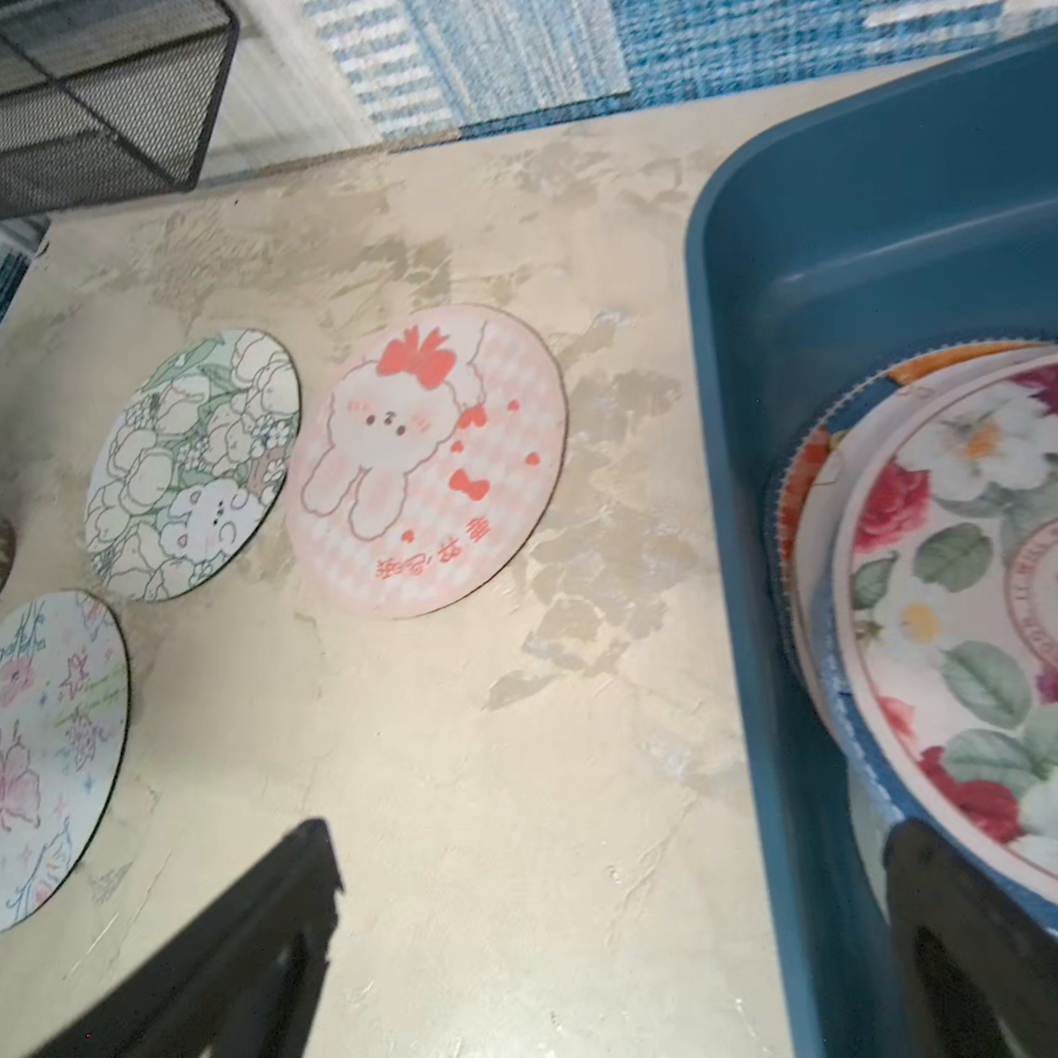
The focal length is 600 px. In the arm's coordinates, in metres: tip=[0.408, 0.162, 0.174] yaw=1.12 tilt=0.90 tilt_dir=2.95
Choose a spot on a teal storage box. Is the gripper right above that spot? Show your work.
Teal storage box: pixel (728, 512)
Spot straight below the gripper: (733, 822)
Error right in the picture ≈ 0.013 m
Error up in the picture ≈ 0.090 m
Picture right, in the arm's axes = (cos(yaw), sin(yaw)) = (cos(1.12), sin(1.12)) = (0.436, 0.900)
Picture up, in the arm's axes = (-sin(yaw), cos(yaw)) = (-0.900, 0.436)
Move = error right · picture right + error up · picture up = 0.013 · (0.436, 0.900) + 0.090 · (-0.900, 0.436) = (-0.075, 0.051) m
Target = tip + move = (0.408, 0.162) + (-0.075, 0.051) = (0.333, 0.213) m
Length of the move = √((-0.075)² + 0.051²) = 0.091 m
Lined up (within 0.02 m)? 0.091 ≥ 0.02, so no
